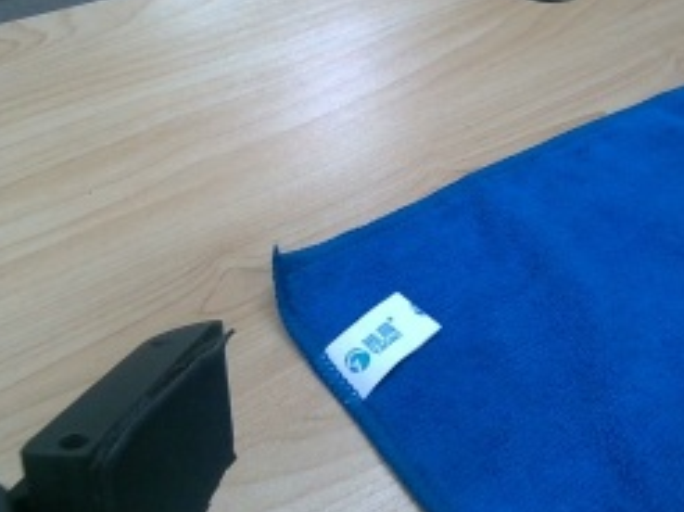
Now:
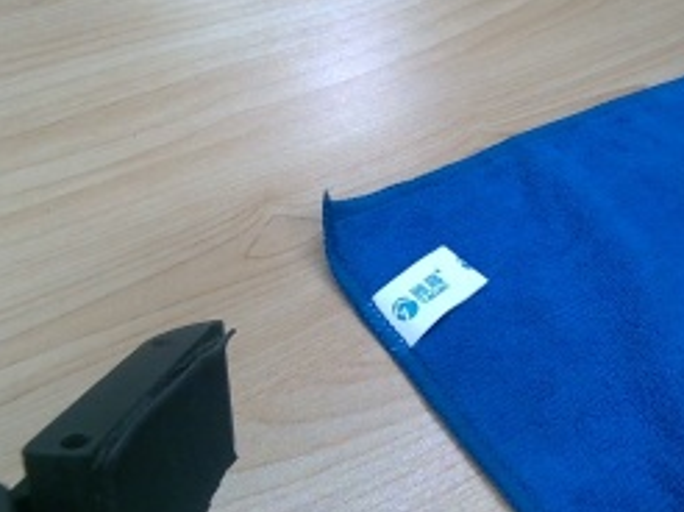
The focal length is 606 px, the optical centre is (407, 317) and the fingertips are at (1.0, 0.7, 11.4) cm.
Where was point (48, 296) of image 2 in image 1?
[1, 364]
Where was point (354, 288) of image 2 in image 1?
[307, 340]
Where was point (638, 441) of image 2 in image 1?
[593, 485]
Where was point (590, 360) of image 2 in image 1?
[546, 403]
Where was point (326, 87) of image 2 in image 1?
[284, 132]
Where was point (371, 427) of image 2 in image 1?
[324, 483]
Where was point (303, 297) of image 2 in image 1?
[257, 352]
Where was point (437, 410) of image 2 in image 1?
[391, 463]
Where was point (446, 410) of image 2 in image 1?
[399, 462]
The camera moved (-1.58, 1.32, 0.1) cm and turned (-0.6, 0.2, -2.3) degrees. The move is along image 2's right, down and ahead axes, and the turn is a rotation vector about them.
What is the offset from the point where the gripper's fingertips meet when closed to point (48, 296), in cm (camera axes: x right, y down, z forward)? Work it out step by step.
In image 1: (1, 364)
Lens distortion: small
Corrected for the turn = (1, 364) rotated by (0.6, -0.2, 2.3) degrees = (-3, 341)
Parallax in x = -3 - 48 = -51 px
Pixels from centre = -3 - 407 = -410 px
Depth = (focal length * move right - pixels from centre * move ahead) / parallax = (606 * (-1.58) - (-410) * 0.1) / (-51) = (-957.48 - (-41)) / (-51) = -916.48 / (-51) = 18.0 cm
Right of the camera = (x - centre x) * depth / focal length = (48 - 407) * 18.0 / 606 = -10.7 cm
Down from the camera = (y - centre y) * depth / focal length = (296 - 317) * 18.0 / 606 = -0.6 cm
From the fingertips = (right, down, depth) - fingertips = (-10.7, -0.6, 18.0) - (1.0, 0.7, 11.4) = (-11.7, -1.3, 6.6) cm
If I closed now, would that point be between the fingertips? no
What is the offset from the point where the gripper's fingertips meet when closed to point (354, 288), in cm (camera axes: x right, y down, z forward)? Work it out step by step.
In image 1: (307, 340)
Lens distortion: small
Corrected for the turn = (307, 340) rotated by (0.6, -0.2, 2.3) degrees = (304, 330)
Parallax in x = 304 - 354 = -50 px
Pixels from centre = 304 - 407 = -103 px
Depth = (focal length * move right - pixels from centre * move ahead) / parallax = (606 * (-1.58) - (-103) * 0.1) / (-50) = (-957.48 - (-10.3)) / (-50) = -947.18 / (-50) = 18.9 cm
Right of the camera = (x - centre x) * depth / focal length = (354 - 407) * 18.9 / 606 = -1.7 cm
Down from the camera = (y - centre y) * depth / focal length = (288 - 317) * 18.9 / 606 = -0.9 cm
From the fingertips = (right, down, depth) - fingertips = (-1.7, -0.9, 18.9) - (1.0, 0.7, 11.4) = (-2.7, -1.6, 7.5) cm
If I closed now, would that point be between the fingertips? no
